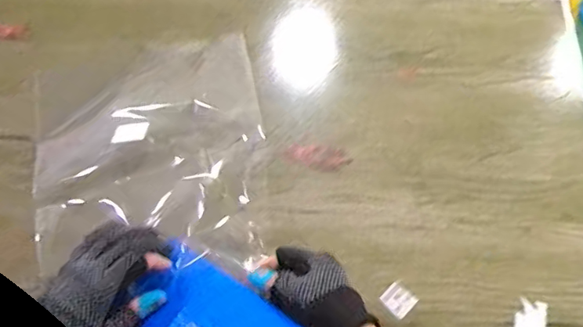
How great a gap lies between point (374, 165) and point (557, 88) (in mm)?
257

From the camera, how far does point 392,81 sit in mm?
669

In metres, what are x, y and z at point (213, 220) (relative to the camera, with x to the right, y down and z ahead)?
(-0.081, 0.059, 0.560)

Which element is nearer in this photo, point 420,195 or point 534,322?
point 534,322

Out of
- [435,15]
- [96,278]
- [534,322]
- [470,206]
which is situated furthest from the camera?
[435,15]

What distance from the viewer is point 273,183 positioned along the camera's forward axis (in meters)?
0.588

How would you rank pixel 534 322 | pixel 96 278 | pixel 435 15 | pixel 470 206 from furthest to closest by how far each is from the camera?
pixel 435 15
pixel 470 206
pixel 534 322
pixel 96 278

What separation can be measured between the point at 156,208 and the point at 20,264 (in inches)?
5.63

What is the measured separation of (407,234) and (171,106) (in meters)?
0.303

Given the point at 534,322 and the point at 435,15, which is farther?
the point at 435,15

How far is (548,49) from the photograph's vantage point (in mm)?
685

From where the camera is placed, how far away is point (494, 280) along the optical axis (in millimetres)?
559

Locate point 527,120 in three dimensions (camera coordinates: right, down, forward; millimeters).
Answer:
(285, -52, 646)

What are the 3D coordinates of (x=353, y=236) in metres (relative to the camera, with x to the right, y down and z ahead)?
(0.066, 0.078, 0.567)

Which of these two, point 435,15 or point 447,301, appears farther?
point 435,15

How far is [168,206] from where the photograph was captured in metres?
0.553

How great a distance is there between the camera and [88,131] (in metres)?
0.604

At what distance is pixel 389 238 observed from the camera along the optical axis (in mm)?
570

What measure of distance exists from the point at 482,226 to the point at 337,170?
0.169 m

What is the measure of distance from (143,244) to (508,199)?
39.5cm

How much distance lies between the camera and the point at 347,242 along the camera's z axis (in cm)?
56.3

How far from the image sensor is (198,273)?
50.5 centimetres

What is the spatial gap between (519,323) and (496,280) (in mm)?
46
